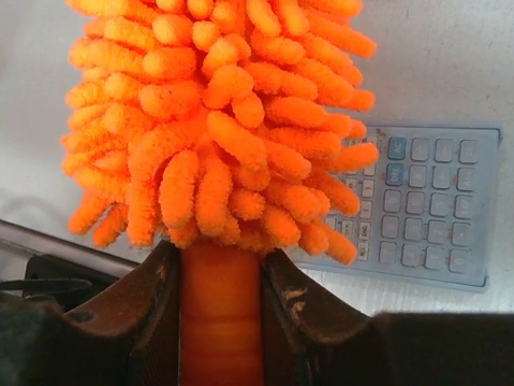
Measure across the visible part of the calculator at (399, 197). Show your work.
True span ≈ 7.5 cm
Endpoints: (390, 276), (408, 125)
Span in pixels = √((408 − 390)² + (276 − 125)²) = 152 px
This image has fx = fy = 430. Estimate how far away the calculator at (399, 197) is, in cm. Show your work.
Depth = focal length × true span / span in pixels = 430 × 7.5 / 152 = 21.2 cm
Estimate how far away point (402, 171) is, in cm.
20.7
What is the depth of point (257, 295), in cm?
11.2
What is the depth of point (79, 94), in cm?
11.4
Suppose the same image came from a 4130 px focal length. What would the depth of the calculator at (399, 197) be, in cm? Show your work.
Depth = focal length × true span / span in pixels = 4130 × 7.5 / 152 = 203.8 cm
